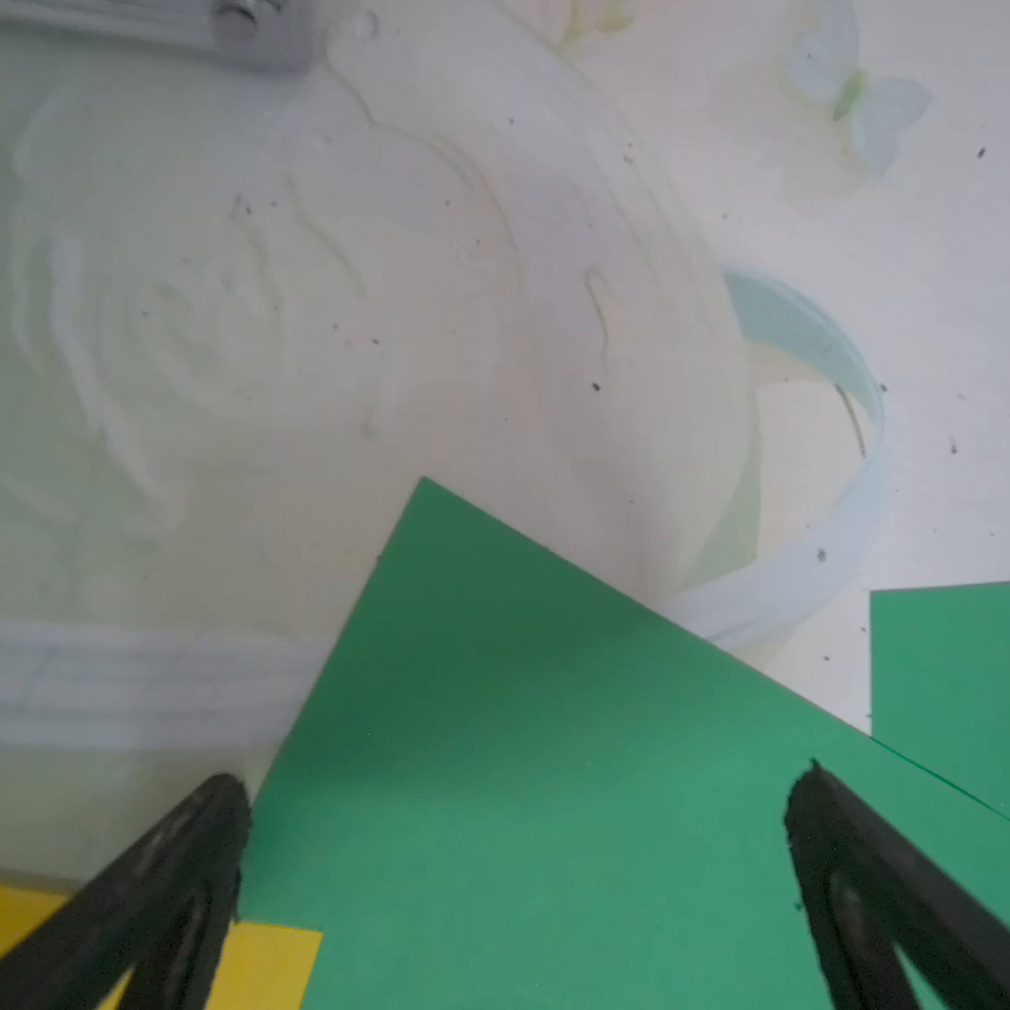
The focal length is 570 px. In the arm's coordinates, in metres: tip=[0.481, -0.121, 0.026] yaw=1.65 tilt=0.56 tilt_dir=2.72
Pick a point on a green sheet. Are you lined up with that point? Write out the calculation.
Green sheet: pixel (518, 829)
Going straight down, the gripper lands at: (503, 766)
Offset right in the image ≈ 0.003 m
Offset up in the image ≈ -0.011 m
Image right, in the arm's axes = (cos(yaw), sin(yaw)) = (cos(1.65), sin(1.65)) = (-0.079, 0.997)
Image up, in the arm's axes = (-sin(yaw), cos(yaw)) = (-0.997, -0.079)
Move = offset right * image right + offset up * image up = 0.003 * (-0.079, 0.997) + (-0.011) * (-0.997, -0.079) = (0.011, 0.004) m
New position = tip + move = (0.481, -0.121) + (0.011, 0.004) = (0.492, -0.117) m
Distance to move = sqrt(0.011^2 + 0.004^2) = 0.012 m
Lined up (within 0.02 m)? 0.012 < 0.02, so yes
